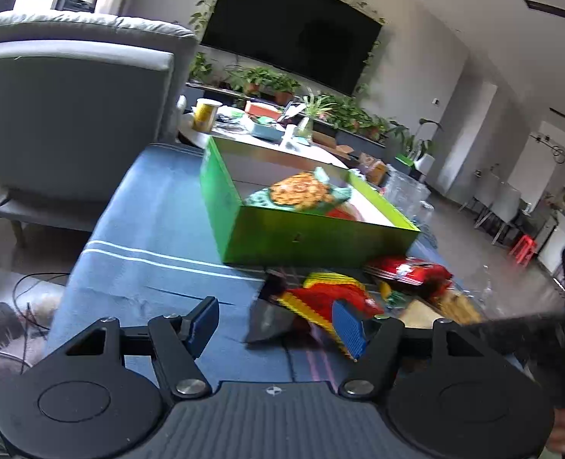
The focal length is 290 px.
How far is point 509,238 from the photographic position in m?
3.758

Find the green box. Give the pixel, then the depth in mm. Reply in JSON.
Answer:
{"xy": [312, 240], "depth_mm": 290}

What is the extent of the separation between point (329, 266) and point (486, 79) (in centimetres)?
476.5

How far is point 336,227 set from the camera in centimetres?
28.9

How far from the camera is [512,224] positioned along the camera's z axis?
3.436 m

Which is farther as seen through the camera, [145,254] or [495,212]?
[495,212]

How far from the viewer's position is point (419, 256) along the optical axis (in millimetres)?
474

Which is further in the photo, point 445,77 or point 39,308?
point 445,77

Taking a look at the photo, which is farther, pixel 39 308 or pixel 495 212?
pixel 495 212

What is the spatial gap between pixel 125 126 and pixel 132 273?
41.2 centimetres

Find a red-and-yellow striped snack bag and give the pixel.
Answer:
[326,305]

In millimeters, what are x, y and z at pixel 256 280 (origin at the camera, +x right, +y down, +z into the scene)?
(-25, 49, 273)

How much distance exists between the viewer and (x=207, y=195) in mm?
354

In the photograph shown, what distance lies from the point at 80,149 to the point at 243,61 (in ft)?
7.092

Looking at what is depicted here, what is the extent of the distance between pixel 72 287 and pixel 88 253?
4.4cm

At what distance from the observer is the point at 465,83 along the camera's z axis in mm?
3124

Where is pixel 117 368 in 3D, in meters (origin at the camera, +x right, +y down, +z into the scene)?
(-0.043, 0.036, 0.059)

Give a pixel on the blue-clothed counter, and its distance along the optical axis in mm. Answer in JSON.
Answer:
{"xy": [152, 248], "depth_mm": 254}

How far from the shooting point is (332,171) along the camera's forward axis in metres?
0.494

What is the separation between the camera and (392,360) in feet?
0.232
